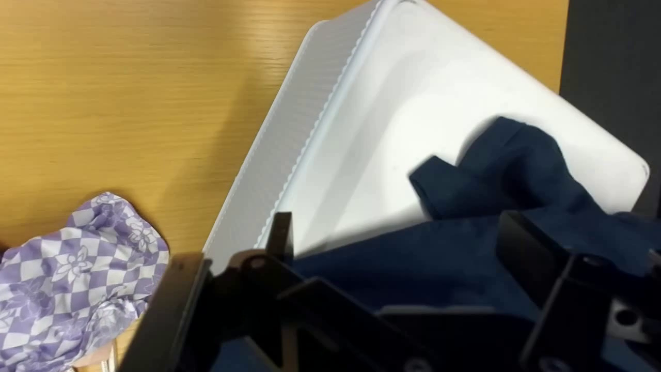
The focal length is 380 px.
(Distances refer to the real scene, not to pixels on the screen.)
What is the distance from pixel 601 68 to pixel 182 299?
0.593 meters

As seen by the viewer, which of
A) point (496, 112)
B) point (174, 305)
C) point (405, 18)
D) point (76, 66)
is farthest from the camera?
point (76, 66)

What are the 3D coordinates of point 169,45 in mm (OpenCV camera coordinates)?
(-146, -127, 343)

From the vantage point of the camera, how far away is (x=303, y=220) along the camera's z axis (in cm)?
24.2

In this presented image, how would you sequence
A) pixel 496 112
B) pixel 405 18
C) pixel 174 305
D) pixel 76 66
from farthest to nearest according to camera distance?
1. pixel 76 66
2. pixel 496 112
3. pixel 405 18
4. pixel 174 305

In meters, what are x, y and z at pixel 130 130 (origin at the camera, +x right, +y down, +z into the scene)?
(-0.183, -0.051, 0.347)

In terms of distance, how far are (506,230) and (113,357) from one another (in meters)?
0.404

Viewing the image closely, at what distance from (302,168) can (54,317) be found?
24.5 centimetres

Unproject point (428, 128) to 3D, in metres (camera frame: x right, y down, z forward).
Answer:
(0.066, -0.039, 0.254)

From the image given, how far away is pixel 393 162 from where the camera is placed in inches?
9.96

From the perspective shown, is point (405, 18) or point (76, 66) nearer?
point (405, 18)

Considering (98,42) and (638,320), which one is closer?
(638,320)

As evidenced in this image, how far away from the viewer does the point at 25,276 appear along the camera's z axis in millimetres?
289

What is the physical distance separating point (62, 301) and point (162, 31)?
0.245 metres

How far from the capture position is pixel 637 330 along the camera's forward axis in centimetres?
10.0

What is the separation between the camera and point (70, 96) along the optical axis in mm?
330

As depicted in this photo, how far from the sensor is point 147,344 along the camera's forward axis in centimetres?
7.8

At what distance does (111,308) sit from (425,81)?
12.97 inches

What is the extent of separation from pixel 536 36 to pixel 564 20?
0.041 metres

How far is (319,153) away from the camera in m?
0.235

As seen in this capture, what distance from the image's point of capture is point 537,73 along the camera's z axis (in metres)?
0.446

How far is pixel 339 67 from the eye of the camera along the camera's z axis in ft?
0.793

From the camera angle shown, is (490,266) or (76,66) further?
(76,66)
